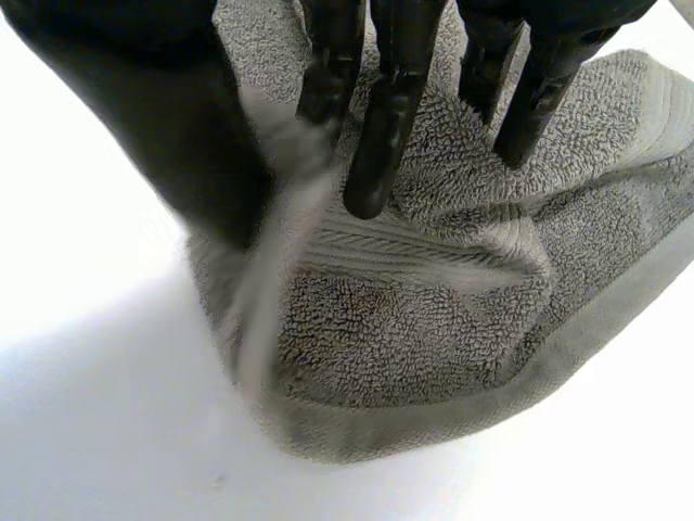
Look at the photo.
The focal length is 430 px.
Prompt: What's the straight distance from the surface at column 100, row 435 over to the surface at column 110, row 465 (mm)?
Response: 19

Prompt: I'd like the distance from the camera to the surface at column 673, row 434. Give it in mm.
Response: 350

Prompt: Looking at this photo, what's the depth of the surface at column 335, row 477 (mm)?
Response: 288

